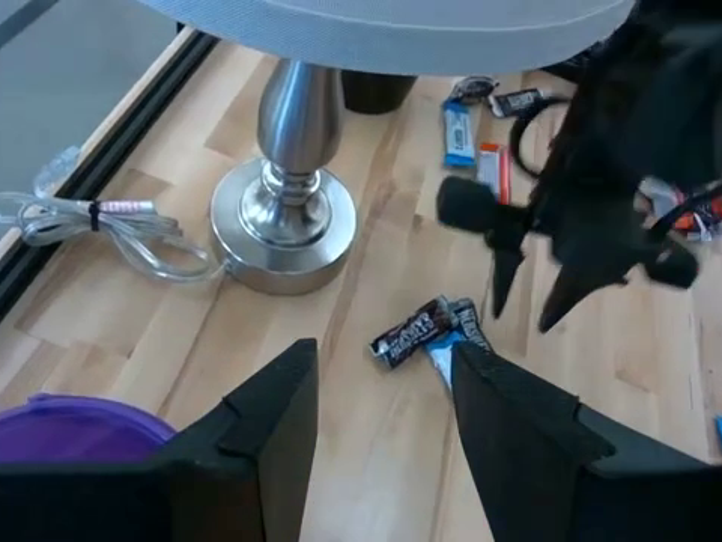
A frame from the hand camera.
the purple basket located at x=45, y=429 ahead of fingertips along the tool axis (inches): 4.2
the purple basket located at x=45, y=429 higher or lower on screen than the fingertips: lower
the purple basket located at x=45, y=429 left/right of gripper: left
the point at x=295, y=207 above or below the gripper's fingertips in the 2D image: above
